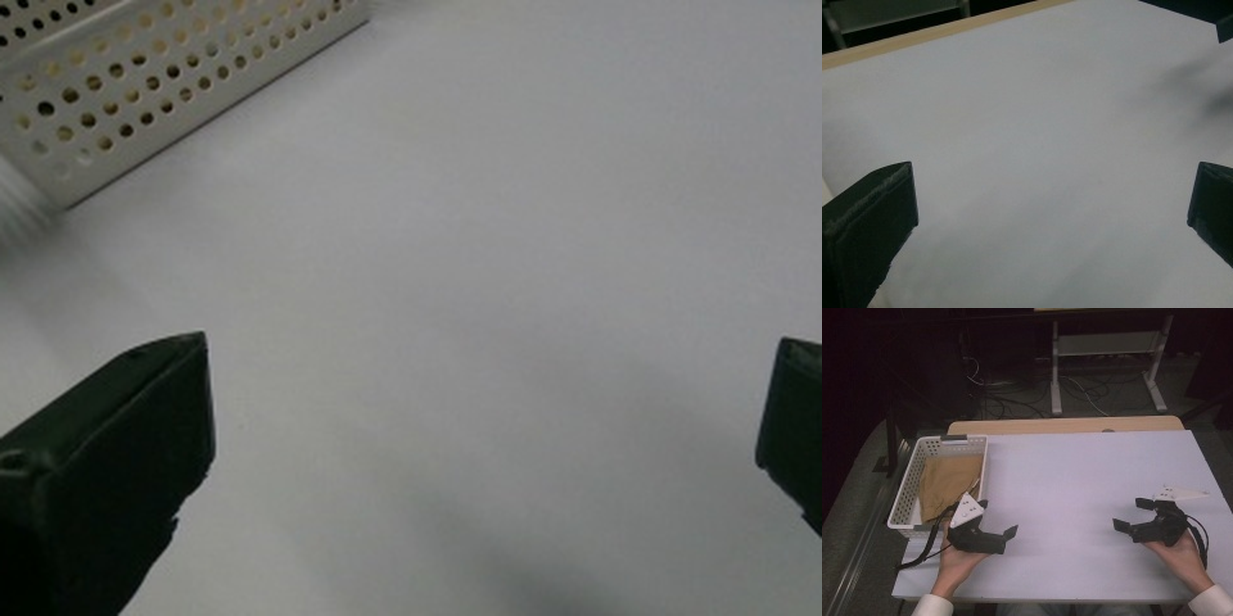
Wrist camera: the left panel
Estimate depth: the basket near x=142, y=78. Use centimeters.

Roughly 34.3 centimeters.

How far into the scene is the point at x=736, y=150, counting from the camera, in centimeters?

Roughly 23.5 centimeters.

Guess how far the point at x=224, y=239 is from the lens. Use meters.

Roughly 0.286 meters.

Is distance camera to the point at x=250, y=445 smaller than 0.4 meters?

Yes.

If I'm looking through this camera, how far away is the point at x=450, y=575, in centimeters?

Roughly 15.1 centimeters.

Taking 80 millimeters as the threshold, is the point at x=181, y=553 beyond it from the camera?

Yes.

